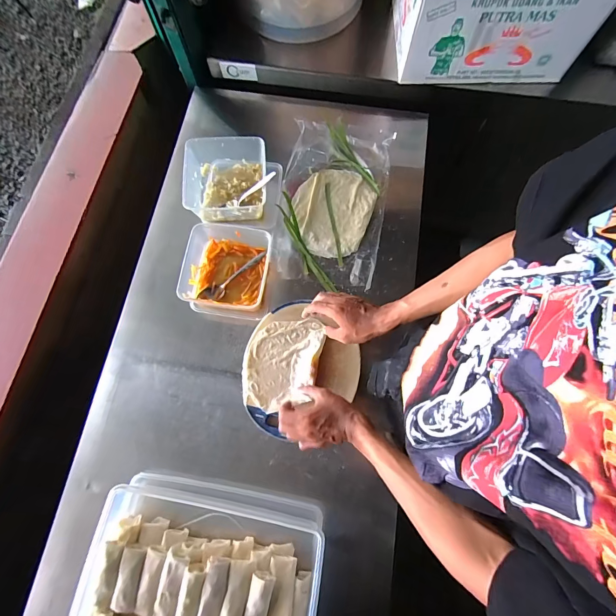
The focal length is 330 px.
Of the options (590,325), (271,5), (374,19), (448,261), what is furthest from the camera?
(448,261)

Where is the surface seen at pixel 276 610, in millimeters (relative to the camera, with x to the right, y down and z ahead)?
(-49, 473, 519)

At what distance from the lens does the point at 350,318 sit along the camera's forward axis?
552 millimetres

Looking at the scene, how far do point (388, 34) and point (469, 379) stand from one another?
948mm

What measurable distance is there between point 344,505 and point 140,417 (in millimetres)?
416

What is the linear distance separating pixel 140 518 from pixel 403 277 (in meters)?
0.663

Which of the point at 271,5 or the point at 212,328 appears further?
the point at 271,5

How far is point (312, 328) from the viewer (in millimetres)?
664

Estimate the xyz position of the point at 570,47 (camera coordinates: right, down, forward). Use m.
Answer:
(0.549, -0.546, 0.694)

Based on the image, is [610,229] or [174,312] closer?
[610,229]

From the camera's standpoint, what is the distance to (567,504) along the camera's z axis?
195mm

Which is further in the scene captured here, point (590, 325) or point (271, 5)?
point (271, 5)

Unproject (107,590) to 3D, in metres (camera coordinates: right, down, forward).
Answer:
(-0.314, 0.442, 0.520)

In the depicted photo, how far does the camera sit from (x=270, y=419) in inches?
24.60

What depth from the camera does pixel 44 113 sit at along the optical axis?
6.659ft

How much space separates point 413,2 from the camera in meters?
0.656

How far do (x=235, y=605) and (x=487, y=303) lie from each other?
573 millimetres

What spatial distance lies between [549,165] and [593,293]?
0.648 ft

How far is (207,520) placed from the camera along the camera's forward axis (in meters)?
0.595

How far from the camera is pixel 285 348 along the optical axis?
2.154 ft

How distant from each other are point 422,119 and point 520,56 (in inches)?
8.80

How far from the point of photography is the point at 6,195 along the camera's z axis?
6.059 feet

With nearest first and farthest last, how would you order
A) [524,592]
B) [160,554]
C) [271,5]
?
[524,592] → [160,554] → [271,5]
